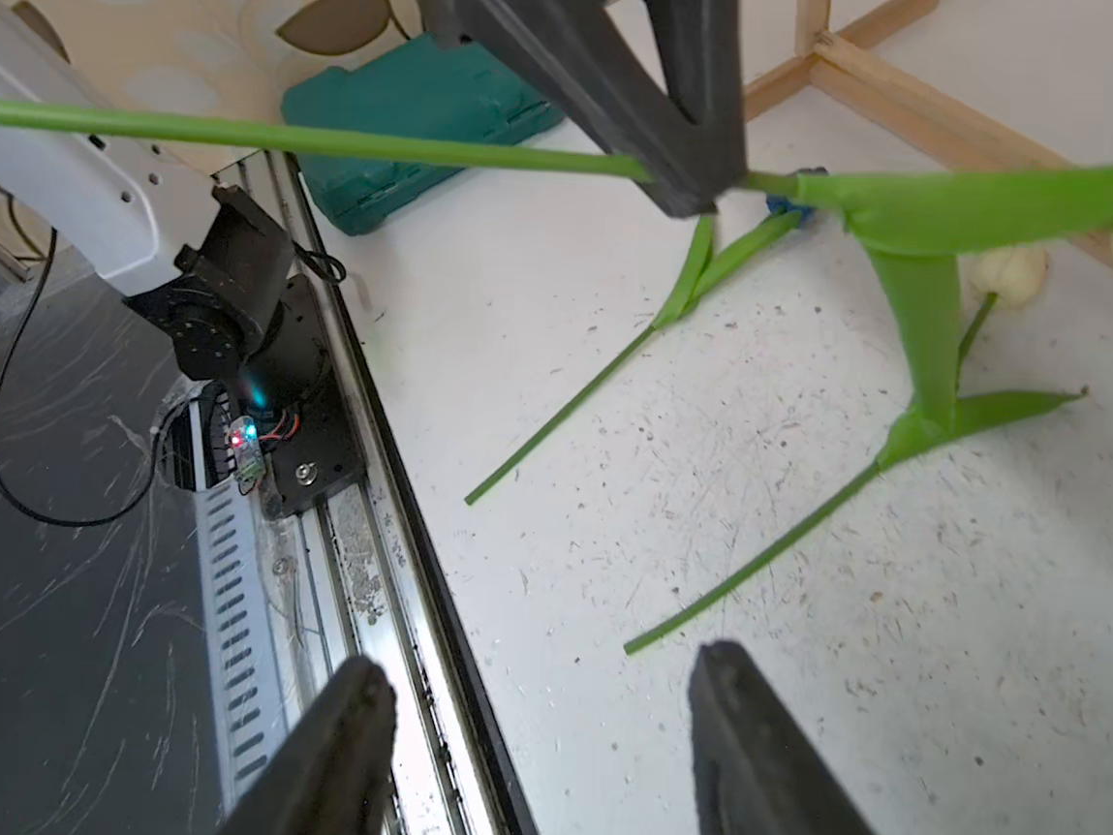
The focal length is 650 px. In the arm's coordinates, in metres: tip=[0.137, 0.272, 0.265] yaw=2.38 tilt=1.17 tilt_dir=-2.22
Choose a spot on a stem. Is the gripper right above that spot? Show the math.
Stem: pixel (866, 476)
Going straight down, the gripper lands at: (672, 831)
Offset right in the picture ≈ 0.122 m
Offset up in the picture ≈ 0.145 m
Picture right, in the arm's axes = (cos(yaw), sin(yaw)) = (cos(2.38), sin(2.38)) = (-0.724, 0.690)
Picture up, in the arm's axes = (-sin(yaw), cos(yaw)) = (-0.690, -0.724)
Move = offset right × picture right + offset up × picture up = 0.122 × (-0.724, 0.690) + 0.145 × (-0.690, -0.724) = (-0.188, -0.021) m
New position = tip + move = (0.137, 0.272) + (-0.188, -0.021) = (-0.051, 0.251) m
Distance to move = √((-0.188)² + (-0.021)²) = 0.189 m
Lined up (within 0.02 m)? 0.189 ≥ 0.02, so no
